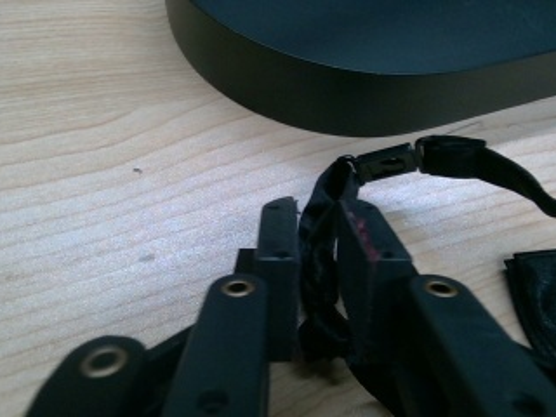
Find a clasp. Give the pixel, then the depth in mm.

388,160, 97 mm

